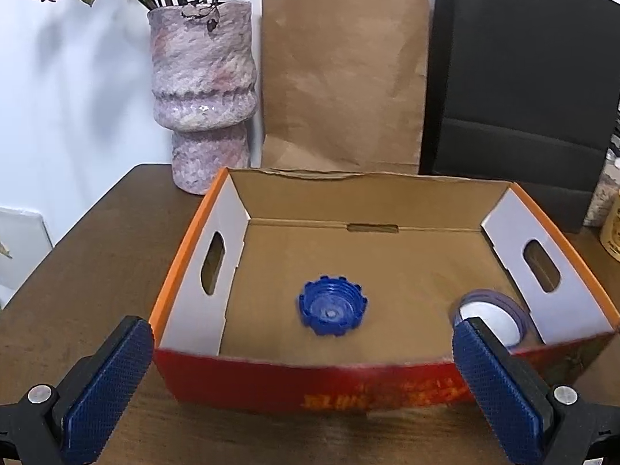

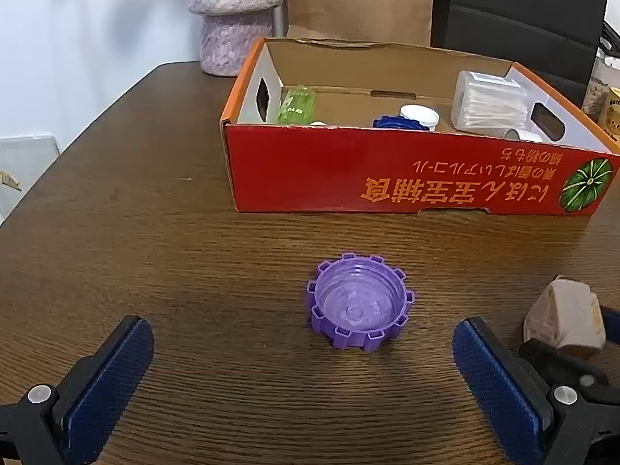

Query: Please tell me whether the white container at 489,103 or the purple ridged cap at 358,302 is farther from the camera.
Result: The white container is deeper.
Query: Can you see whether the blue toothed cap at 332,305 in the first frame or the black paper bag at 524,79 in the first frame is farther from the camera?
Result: The black paper bag is the more distant one.
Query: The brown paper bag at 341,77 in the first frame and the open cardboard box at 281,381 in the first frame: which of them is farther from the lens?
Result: My answer is the brown paper bag.
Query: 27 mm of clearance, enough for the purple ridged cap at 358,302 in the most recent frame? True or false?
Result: false
